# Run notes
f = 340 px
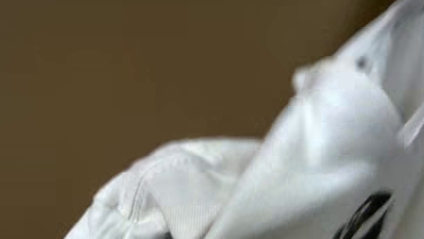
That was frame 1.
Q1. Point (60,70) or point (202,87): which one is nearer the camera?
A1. Point (60,70).

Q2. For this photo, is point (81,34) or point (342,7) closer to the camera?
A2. Point (81,34).

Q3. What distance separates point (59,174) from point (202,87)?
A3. 26.4 centimeters.

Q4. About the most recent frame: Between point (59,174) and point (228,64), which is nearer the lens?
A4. Point (59,174).

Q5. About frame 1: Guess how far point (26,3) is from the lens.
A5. 35.0 centimeters.

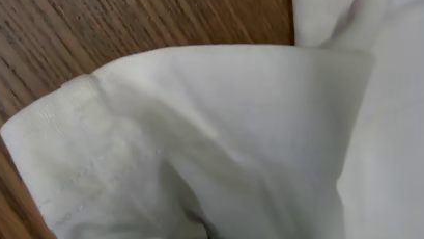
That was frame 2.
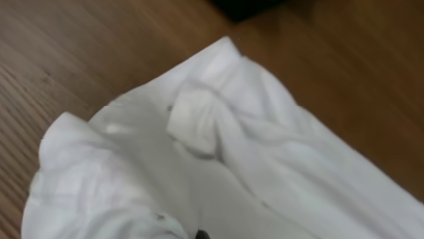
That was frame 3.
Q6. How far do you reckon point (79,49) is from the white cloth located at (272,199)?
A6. 22.8 centimeters.

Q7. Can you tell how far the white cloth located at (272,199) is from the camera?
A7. 32.6 centimeters.

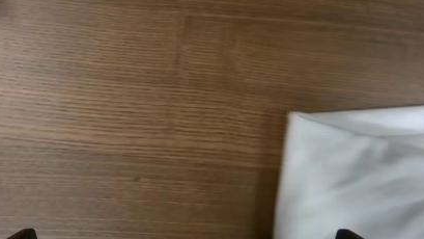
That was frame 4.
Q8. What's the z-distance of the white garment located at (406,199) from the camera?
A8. 26.6 centimeters.

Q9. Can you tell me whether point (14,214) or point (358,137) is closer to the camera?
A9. Point (14,214).

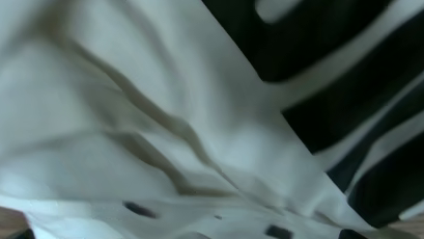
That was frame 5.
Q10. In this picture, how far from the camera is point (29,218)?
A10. 14.6 centimeters.

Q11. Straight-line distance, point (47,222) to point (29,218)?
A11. 0.9 centimeters.

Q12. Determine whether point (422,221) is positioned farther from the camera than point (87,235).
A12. Yes.

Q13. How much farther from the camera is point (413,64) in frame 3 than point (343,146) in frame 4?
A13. 18.0 centimeters.

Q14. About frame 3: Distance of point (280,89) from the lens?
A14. 34.1 centimeters.

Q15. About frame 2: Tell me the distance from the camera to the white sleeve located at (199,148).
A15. 8.7 centimeters.

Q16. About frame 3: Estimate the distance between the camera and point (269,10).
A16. 37.5 centimeters.

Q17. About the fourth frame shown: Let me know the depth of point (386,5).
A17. 25.9 centimeters.

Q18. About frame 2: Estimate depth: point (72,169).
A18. 8.3 centimeters.

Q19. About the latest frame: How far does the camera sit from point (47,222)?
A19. 14.6 centimeters.

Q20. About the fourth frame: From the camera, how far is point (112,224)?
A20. 23.6 centimeters.

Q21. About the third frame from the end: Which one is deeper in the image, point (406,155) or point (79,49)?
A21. Point (406,155).

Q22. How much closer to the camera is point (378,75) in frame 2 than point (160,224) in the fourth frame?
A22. 15.0 centimeters.

